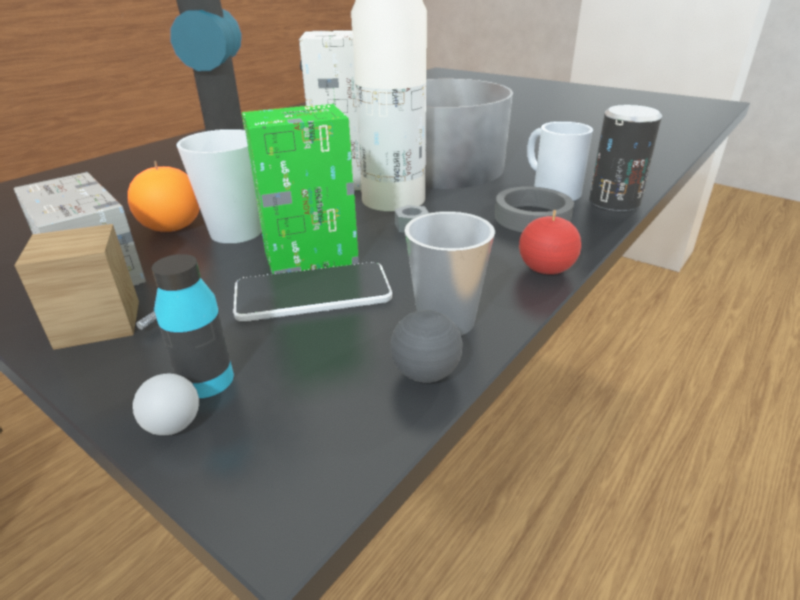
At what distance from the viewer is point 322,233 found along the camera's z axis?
562 millimetres

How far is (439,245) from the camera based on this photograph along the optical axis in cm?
49.3

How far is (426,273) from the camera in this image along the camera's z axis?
1.453ft

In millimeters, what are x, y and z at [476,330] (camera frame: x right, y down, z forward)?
(69, 28, 488)

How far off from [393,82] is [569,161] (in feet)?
0.829

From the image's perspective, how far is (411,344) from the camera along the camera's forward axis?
398 millimetres

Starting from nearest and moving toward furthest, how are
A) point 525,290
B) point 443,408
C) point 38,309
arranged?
point 443,408
point 38,309
point 525,290

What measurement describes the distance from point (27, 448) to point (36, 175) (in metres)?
0.997

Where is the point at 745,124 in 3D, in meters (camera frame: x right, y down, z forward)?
(1.861, -0.946, 2.900)

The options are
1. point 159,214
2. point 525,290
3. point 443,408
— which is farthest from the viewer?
point 159,214

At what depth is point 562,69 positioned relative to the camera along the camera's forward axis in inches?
136.34

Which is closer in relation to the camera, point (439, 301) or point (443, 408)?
point (443, 408)

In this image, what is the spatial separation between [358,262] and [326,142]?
0.137 meters

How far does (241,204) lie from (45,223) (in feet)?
0.641

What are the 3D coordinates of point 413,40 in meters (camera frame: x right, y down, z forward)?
(0.015, -0.297, 0.616)

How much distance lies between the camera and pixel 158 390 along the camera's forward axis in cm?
36.6

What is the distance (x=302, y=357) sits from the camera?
0.459 meters

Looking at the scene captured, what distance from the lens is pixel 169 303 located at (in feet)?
1.236

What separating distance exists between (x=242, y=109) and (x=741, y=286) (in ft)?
9.586

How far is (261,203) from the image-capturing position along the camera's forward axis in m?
0.524

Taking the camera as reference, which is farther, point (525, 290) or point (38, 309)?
point (525, 290)

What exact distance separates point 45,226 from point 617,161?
0.627 m
